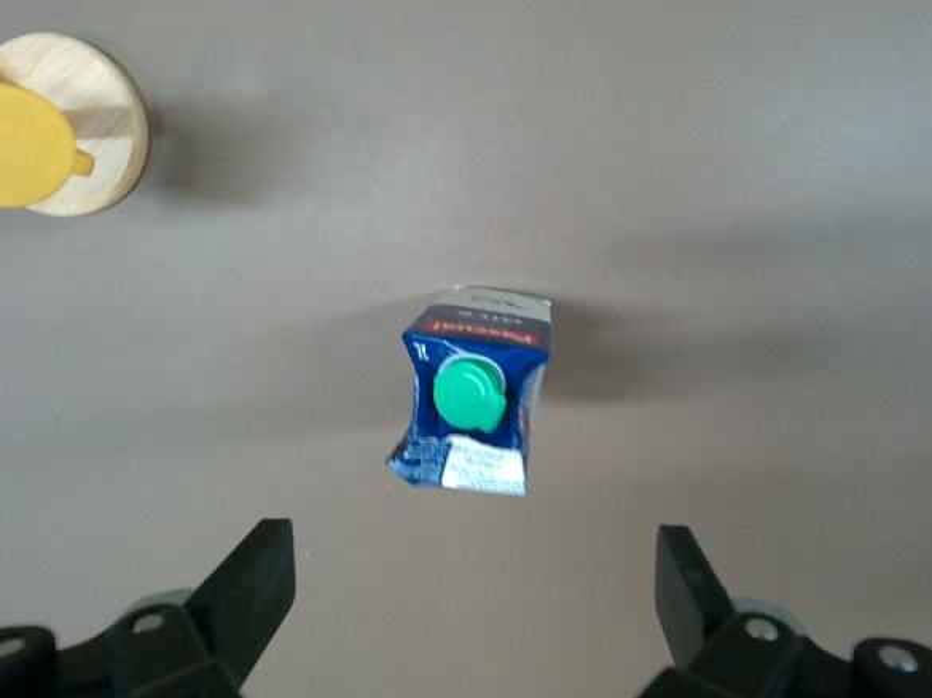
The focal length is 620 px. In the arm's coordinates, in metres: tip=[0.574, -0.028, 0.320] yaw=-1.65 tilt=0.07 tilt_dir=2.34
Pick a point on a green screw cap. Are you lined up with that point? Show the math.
Green screw cap: pixel (469, 389)
Where the gripper would land: (505, 420)
Error right in the picture ≈ -0.015 m
Error up in the picture ≈ 0.016 m
Picture right, in the arm's axes = (cos(yaw), sin(yaw)) = (cos(-1.65), sin(-1.65)) = (-0.079, -0.997)
Picture up, in the arm's axes = (-sin(yaw), cos(yaw)) = (0.997, -0.079)
Move = error right × picture right + error up × picture up = -0.015 × (-0.079, -0.997) + 0.016 × (0.997, -0.079) = (0.017, 0.014) m
Goal = tip + move = (0.574, -0.028) + (0.017, 0.014) = (0.591, -0.014) m
Length of the move = √(0.017² + 0.014²) = 0.022 m
Lined up (within 0.02 m)? 0.022 ≥ 0.02, so no
